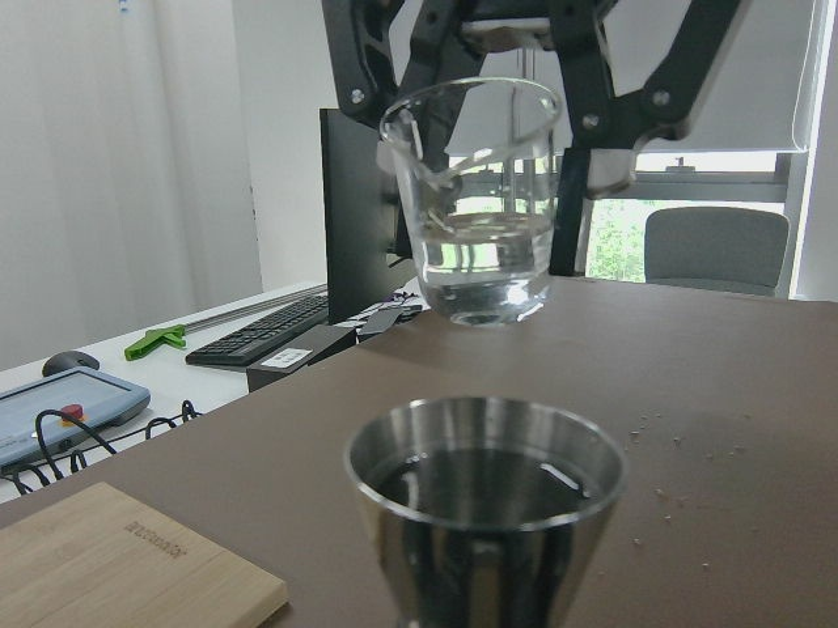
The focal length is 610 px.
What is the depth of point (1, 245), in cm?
224.4
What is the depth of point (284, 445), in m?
0.64
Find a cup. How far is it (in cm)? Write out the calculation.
Position in the image: (469, 140)
Edge pixels: (470, 79), (470, 323)
Size in the image = 323 − 79 = 244 px
Physical size ≈ 7.7 cm
Distance = focal length × physical size ÷ size in the image = 610 × 7.7 ÷ 244 = 19.2 cm
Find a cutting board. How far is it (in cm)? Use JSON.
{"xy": [94, 561], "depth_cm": 44.3}
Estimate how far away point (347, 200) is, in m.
0.93
